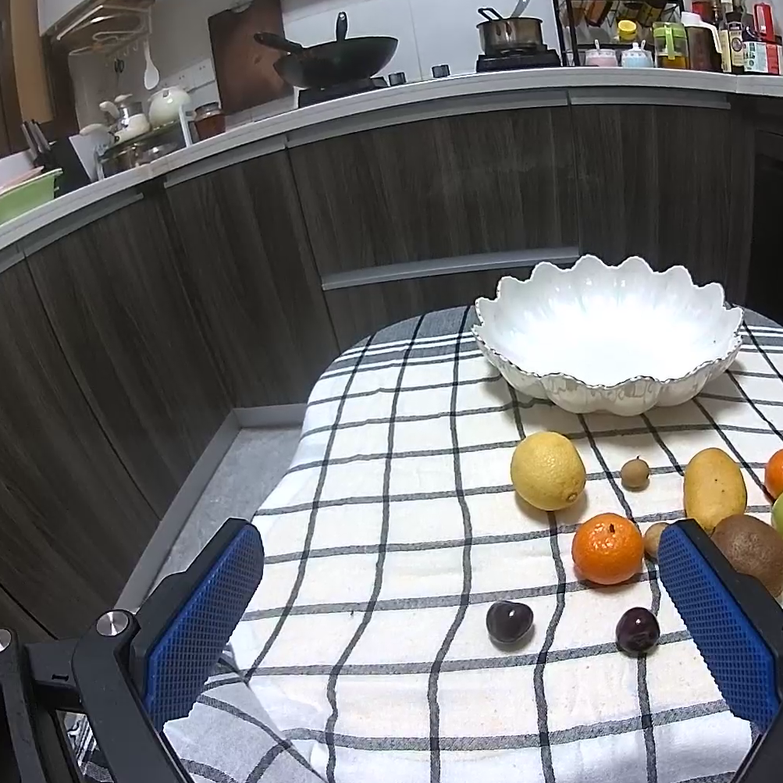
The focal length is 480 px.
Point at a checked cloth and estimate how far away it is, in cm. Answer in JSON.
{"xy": [389, 715], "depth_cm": 22.8}
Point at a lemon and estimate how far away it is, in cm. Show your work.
Location: (546, 471)
Edge pixels: (537, 432), (557, 510)
Size in pixels = √((557 - 537)² + (510 - 432)²) = 81 px
Actual size ≈ 5.9 cm
Distance from the camera = focal length · actual size / size in pixels = 480 · 5.9 / 81 = 35.0 cm
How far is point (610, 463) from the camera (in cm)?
38.6
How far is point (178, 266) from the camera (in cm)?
104.3
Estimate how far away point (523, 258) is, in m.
1.007
